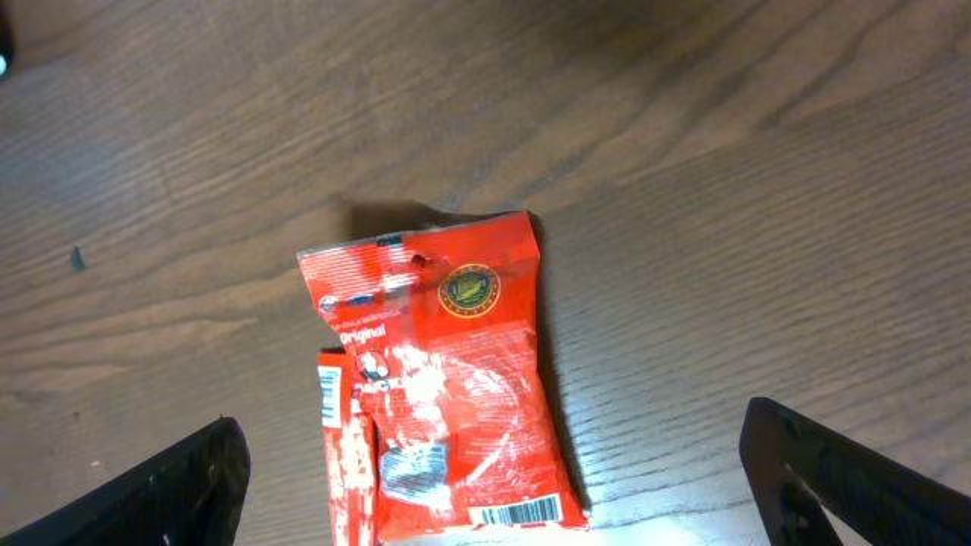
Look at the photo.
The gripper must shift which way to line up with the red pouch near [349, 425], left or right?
left

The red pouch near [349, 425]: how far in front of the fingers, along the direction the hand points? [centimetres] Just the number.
13.8

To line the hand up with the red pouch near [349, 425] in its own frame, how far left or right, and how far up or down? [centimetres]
left: 7.3; down: 11.8

